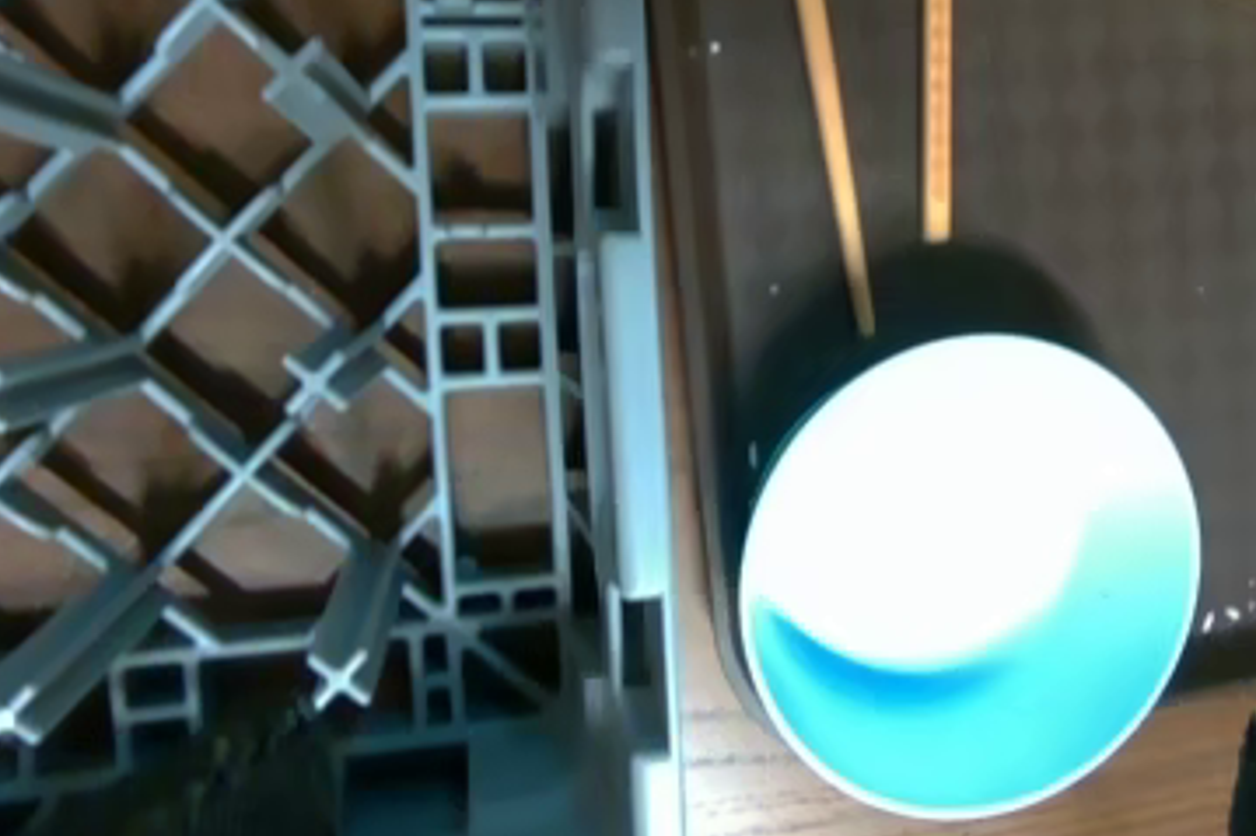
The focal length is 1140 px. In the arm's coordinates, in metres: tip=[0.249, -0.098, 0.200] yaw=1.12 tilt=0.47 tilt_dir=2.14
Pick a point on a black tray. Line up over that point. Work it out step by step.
Black tray: pixel (1194, 117)
Where the gripper would land: (599, 506)
Error right in the image ≈ 0.182 m
Error up in the image ≈ 0.092 m
Image right, in the arm's axes = (cos(yaw), sin(yaw)) = (cos(1.12), sin(1.12)) = (0.436, 0.900)
Image up, in the arm's axes = (-sin(yaw), cos(yaw)) = (-0.900, 0.436)
Move = error right · image right + error up · image up = 0.182 · (0.436, 0.900) + 0.092 · (-0.900, 0.436) = (-0.003, 0.204) m
New position = tip + move = (0.249, -0.098) + (-0.003, 0.204) = (0.246, 0.106) m
Length of the move = √((-0.003)² + 0.204²) = 0.204 m
Lined up already (within 0.02 m)? 0.204 ≥ 0.02, so no
